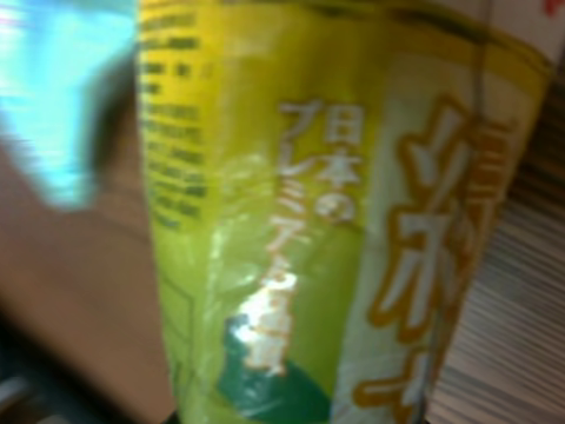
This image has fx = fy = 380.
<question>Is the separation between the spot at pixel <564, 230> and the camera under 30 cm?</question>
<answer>yep</answer>
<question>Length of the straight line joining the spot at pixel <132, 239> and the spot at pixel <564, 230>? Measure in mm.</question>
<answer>188 mm</answer>
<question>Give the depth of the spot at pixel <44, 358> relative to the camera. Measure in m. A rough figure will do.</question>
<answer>0.33 m</answer>
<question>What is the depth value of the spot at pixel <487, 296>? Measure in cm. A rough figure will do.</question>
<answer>12 cm</answer>
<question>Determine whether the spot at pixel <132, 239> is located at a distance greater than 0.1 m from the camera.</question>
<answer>yep</answer>
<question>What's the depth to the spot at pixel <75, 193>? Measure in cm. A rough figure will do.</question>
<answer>19 cm</answer>
